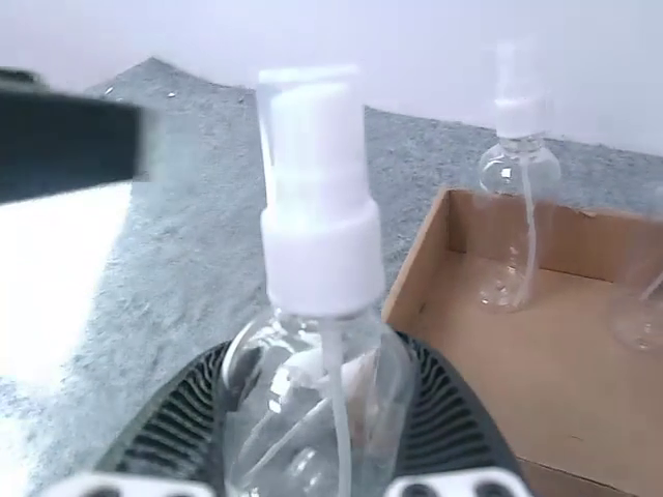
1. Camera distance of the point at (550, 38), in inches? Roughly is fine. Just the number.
16
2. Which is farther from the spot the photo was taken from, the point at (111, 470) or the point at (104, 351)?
point at (104, 351)
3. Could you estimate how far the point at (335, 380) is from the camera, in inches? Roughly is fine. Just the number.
4
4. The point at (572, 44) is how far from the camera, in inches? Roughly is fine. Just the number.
15
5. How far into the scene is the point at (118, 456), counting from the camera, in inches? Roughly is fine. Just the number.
3
